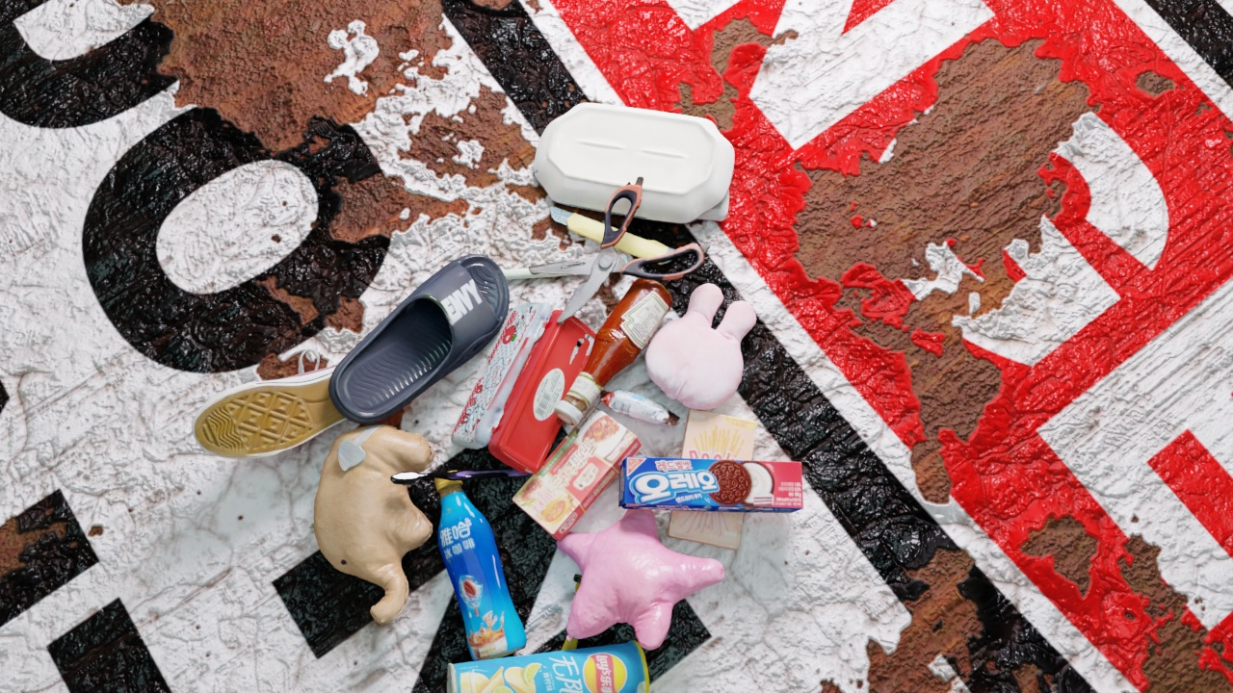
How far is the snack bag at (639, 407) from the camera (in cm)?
108.1
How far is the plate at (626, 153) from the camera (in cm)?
115.7
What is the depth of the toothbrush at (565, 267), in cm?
114.2
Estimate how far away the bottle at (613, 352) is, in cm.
107.9
